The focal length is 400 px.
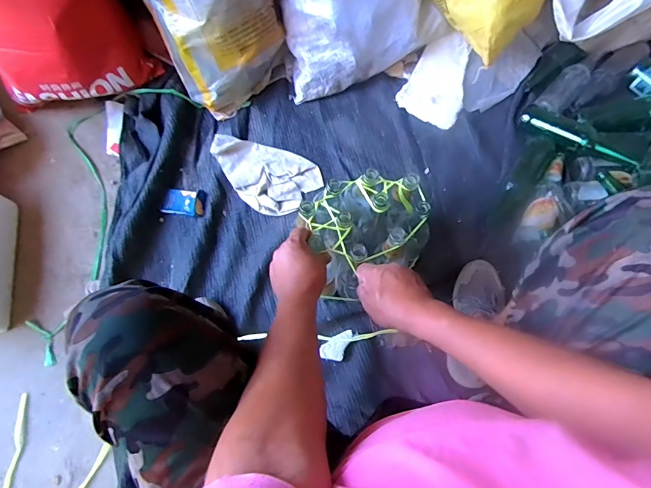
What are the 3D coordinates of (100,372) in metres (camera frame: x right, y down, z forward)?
(-0.200, 0.114, 0.346)

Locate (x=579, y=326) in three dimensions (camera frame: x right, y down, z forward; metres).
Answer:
(0.262, 0.085, 0.417)

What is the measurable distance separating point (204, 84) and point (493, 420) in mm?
925

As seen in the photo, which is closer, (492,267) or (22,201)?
(492,267)

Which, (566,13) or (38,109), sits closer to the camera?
(566,13)

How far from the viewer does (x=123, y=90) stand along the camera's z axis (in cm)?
98.7

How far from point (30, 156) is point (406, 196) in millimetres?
979

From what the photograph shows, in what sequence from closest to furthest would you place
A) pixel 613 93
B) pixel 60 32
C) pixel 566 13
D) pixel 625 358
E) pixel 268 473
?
1. pixel 268 473
2. pixel 625 358
3. pixel 60 32
4. pixel 566 13
5. pixel 613 93

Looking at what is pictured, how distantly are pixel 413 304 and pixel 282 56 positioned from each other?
81.3cm

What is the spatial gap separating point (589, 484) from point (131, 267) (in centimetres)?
87.8

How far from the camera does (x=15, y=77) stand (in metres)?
0.899

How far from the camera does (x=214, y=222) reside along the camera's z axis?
36.21 inches

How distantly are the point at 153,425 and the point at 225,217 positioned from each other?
2.061 feet

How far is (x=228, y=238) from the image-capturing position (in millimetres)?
921

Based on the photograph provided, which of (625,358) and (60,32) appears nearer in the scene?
(625,358)

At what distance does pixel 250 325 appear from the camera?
2.812 ft

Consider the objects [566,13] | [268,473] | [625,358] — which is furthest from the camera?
[566,13]

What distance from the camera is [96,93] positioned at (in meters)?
0.953

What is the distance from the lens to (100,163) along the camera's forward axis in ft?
3.309

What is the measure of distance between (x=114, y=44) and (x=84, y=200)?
0.378 metres

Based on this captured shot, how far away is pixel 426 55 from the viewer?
1013 mm

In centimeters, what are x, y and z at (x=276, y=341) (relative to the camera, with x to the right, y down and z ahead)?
(-5.6, 11.0, 44.9)

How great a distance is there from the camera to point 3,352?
2.779 ft
